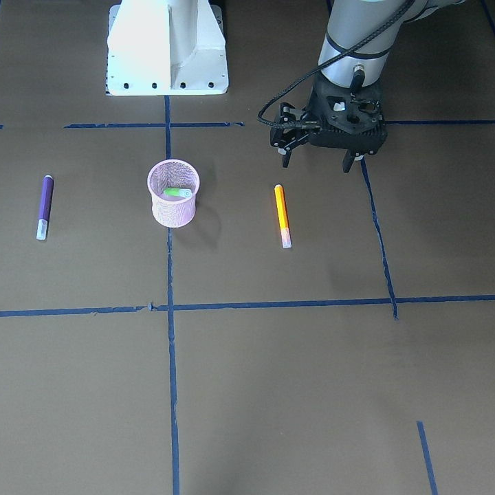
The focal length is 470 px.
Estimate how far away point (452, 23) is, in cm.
116.2
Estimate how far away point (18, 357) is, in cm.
79.0
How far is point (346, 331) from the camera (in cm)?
83.0
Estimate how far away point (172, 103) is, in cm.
101.5
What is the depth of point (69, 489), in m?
0.716
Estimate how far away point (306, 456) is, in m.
0.749
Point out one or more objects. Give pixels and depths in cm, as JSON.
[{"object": "orange highlighter pen", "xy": [282, 212], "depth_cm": 91.6}, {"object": "purple highlighter pen", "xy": [47, 185], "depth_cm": 91.8}, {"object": "white pillar with base", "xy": [155, 47], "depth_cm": 100.9}]
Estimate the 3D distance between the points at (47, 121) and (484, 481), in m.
1.024
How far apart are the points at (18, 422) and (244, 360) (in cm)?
37.4
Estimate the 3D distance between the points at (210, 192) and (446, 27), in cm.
74.8
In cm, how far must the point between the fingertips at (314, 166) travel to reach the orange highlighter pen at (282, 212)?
20.2
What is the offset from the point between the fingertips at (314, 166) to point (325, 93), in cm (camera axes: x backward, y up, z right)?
16.4, 5.6, -2.5
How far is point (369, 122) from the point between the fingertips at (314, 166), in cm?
18.8
